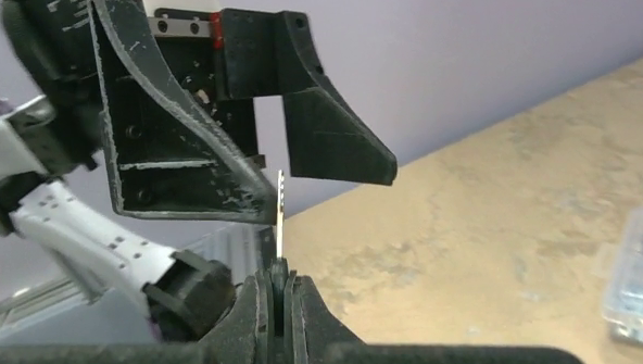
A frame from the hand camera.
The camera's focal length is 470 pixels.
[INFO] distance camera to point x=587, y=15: 0.738 metres
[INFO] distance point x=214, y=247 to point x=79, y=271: 0.231 metres
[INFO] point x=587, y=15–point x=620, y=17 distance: 0.059 metres
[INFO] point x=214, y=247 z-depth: 0.769 metres
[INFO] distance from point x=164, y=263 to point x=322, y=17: 0.400 metres
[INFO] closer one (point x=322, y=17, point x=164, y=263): point x=164, y=263
